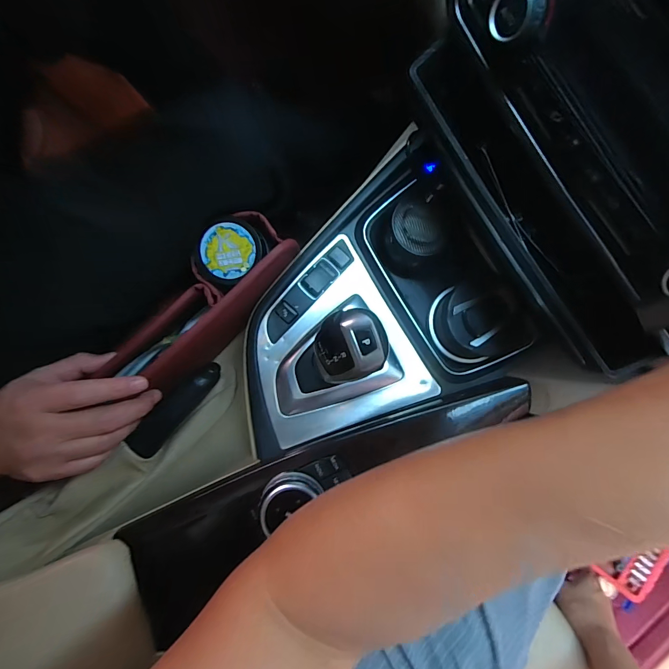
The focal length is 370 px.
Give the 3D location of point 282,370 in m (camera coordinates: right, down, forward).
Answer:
(-0.051, 0.037, 0.365)

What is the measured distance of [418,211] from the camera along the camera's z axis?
0.347 meters

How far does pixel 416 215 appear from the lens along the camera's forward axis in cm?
34.7

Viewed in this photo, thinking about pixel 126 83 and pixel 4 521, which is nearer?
pixel 4 521

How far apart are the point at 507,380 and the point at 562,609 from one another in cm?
37.8

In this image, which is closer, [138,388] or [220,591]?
[220,591]

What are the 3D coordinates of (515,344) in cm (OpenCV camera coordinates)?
(18.0, 1.0, 35.5)

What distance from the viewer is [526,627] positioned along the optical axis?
1.043ft

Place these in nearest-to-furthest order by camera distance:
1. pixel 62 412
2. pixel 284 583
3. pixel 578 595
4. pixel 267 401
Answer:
pixel 284 583 → pixel 62 412 → pixel 267 401 → pixel 578 595

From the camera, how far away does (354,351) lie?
9.65 inches

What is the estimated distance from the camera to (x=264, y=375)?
0.363m

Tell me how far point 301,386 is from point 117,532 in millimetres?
211

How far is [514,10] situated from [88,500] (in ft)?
1.607

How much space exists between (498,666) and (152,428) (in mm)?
382

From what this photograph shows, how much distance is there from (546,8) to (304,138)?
1.794 feet

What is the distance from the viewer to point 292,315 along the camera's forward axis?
366mm

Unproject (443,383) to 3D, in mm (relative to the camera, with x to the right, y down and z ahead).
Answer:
(109, 48, 355)

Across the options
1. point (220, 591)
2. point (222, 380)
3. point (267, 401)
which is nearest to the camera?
point (220, 591)

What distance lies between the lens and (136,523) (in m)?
0.347

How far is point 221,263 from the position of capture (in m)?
0.341

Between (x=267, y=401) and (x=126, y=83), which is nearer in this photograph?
(x=267, y=401)

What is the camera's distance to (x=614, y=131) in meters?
0.185

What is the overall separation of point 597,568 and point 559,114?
78.1 cm
